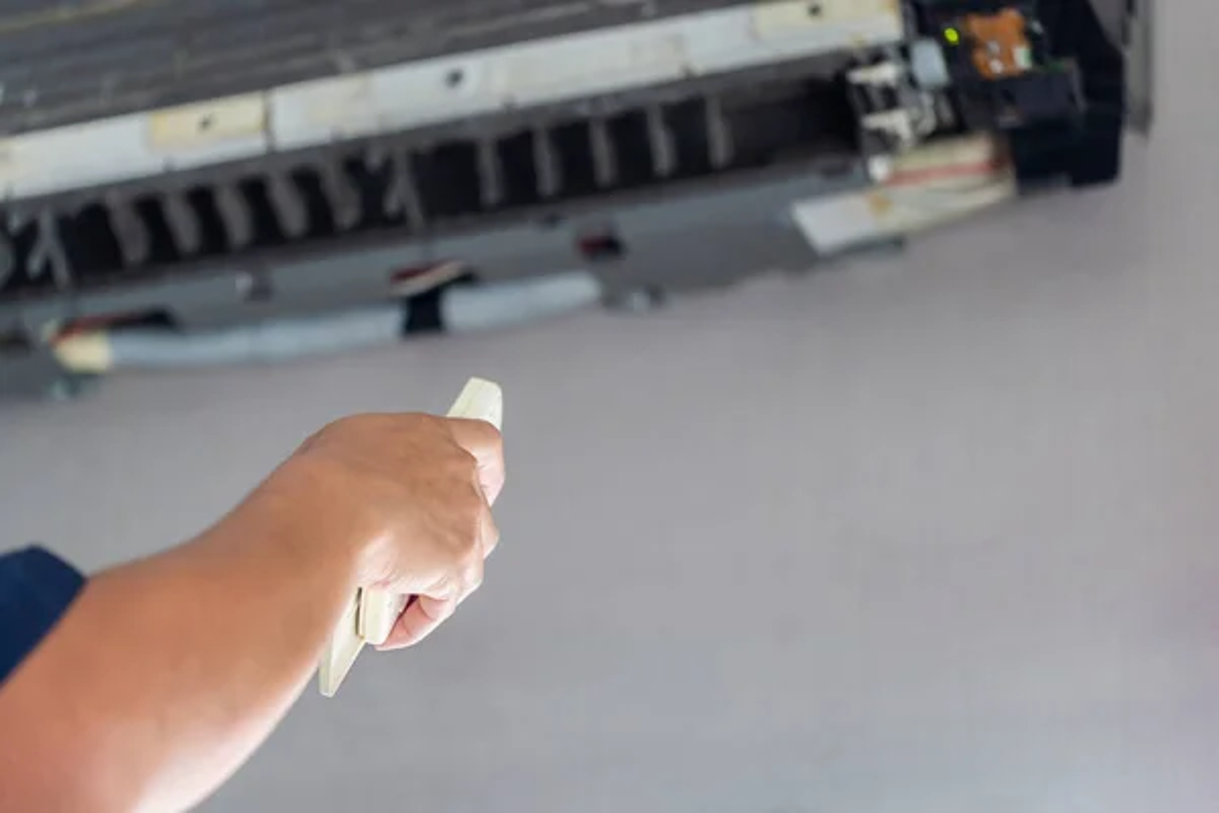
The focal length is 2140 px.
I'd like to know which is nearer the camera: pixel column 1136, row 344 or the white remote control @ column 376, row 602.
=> Between the white remote control @ column 376, row 602 and pixel column 1136, row 344, the nearer to the camera turns out to be the white remote control @ column 376, row 602.
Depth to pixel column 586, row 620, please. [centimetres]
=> Pixel column 586, row 620 appears at a camera distance of 132 centimetres.
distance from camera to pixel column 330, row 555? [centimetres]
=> Pixel column 330, row 555 sits 83 centimetres from the camera.
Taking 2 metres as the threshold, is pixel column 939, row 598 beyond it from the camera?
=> No
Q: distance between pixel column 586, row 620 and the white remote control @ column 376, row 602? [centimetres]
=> A string stretched from pixel column 586, row 620 to the white remote control @ column 376, row 602 would measure 40 centimetres.
